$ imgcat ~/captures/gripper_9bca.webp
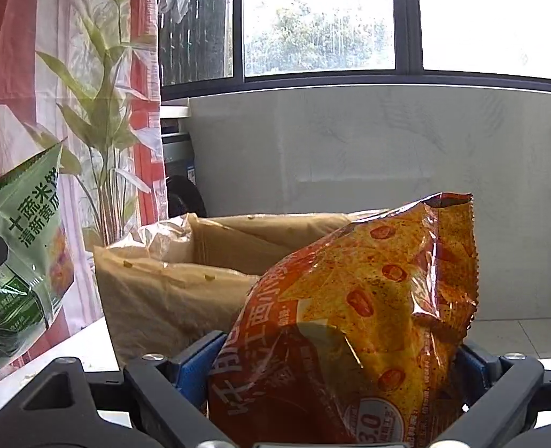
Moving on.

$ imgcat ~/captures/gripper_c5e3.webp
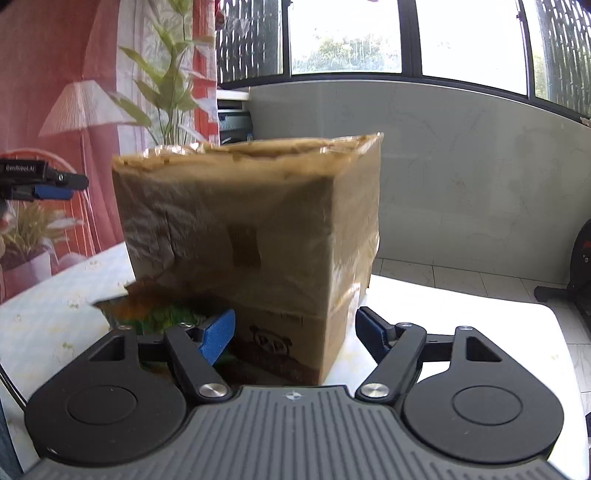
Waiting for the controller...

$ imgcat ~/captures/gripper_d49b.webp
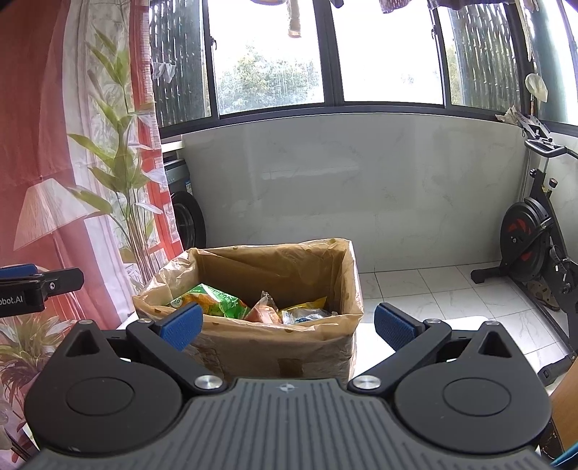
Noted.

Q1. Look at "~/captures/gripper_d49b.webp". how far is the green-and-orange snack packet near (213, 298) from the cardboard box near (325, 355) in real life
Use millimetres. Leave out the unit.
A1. 192

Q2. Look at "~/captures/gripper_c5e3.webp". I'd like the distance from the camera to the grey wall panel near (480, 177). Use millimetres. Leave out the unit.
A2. 1155

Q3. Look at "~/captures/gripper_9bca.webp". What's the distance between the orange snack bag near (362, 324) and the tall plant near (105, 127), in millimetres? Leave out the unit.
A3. 822

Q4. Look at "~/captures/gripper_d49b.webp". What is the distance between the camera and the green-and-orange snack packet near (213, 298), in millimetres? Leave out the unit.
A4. 388

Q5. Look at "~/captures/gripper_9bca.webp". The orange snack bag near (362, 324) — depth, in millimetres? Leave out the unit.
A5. 96

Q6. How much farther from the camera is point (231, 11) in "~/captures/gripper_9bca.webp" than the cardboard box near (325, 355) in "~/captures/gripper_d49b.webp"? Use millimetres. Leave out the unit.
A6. 1350

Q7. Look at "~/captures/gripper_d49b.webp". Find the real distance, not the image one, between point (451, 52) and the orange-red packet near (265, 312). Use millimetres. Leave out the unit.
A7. 1878

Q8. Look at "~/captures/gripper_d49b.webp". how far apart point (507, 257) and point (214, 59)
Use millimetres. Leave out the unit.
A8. 2217

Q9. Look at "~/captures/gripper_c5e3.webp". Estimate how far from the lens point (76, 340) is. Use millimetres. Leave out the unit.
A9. 289

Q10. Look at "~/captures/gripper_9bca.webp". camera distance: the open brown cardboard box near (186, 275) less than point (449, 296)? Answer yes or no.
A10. No.

